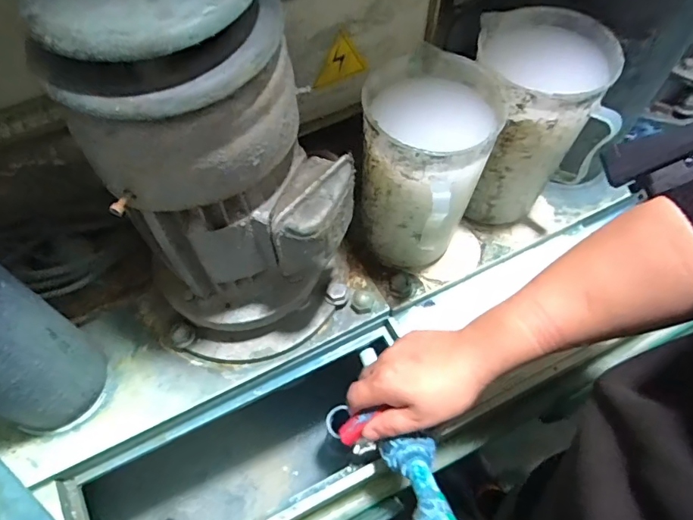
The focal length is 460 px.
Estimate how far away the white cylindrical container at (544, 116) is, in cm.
52.2
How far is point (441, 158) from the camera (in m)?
0.43
